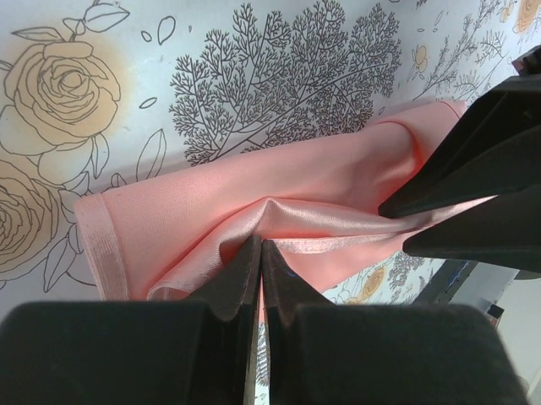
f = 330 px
Query: Find the distance between the surface at (208, 243) and the camera.
Result: 125 mm
Query: Depth to the surface at (518, 183), please.
Result: 112 mm
Query: Estimate the distance from the camera to the surface at (217, 24).
Result: 107 mm
Query: Let me check the distance from the surface at (425, 40) to the surface at (20, 72).
Result: 193 mm
Query: Depth-wise, the surface at (190, 87) or the surface at (425, 40): which comes first?
Result: The surface at (190, 87)
Query: how far apart the surface at (281, 286) and the surface at (217, 24)
Result: 85 mm
